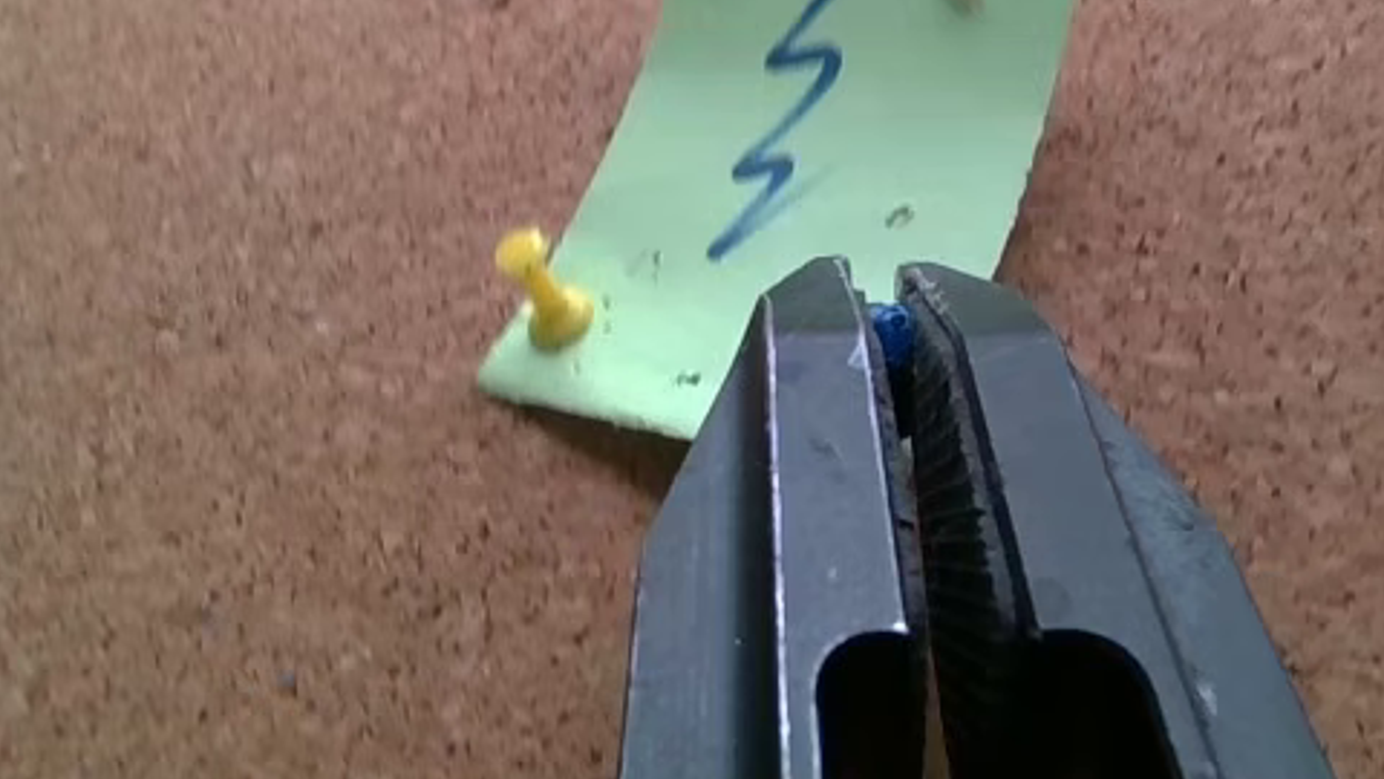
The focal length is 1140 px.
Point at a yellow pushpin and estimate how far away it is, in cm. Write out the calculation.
Location: (534, 289)
Edges: (520, 229), (573, 345)
Span in the image = √((573 - 520)² + (345 - 229)²) = 128 px
Physical span ≈ 1.4 cm
Depth = focal length · physical span / span in the image = 1140 · 1.4 / 128 = 12.5 cm
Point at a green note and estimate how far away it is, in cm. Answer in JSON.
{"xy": [843, 108], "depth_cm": 13.1}
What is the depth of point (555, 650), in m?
0.105
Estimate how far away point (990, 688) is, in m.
0.062
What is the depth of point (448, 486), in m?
0.117
